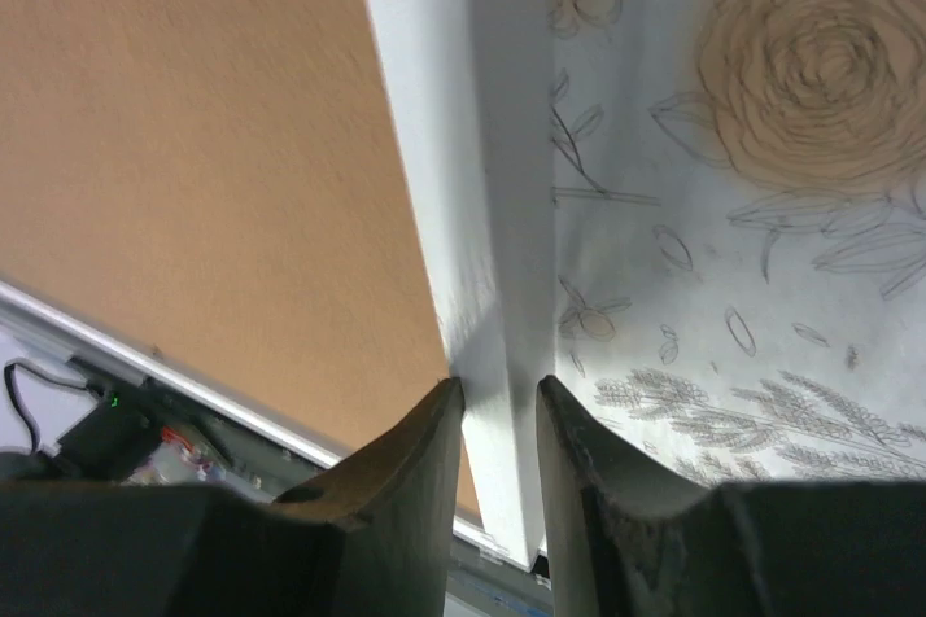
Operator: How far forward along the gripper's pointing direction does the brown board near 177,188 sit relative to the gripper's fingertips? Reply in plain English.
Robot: Counting only the direction the gripper points, the brown board near 177,188 is ahead of the jaw tips by 8.1 centimetres.
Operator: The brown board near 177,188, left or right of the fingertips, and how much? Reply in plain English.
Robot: The lateral move that lines the hand up with the brown board near 177,188 is 11.5 centimetres to the left.
